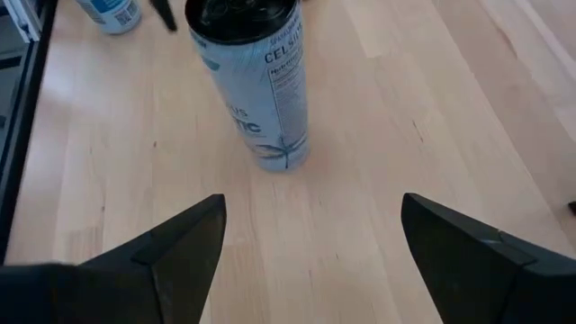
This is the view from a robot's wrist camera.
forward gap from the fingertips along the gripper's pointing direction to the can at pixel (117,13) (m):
0.281
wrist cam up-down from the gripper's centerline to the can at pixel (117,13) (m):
0.097 up
